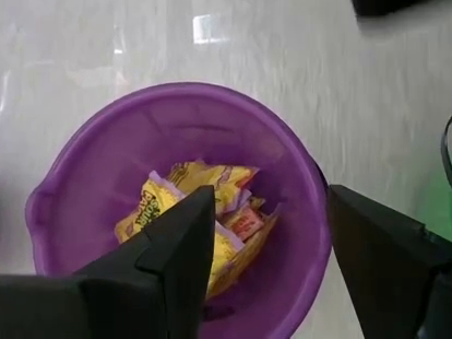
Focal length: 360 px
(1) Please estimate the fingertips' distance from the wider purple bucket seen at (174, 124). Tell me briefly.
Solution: My estimate: 147 millimeters.
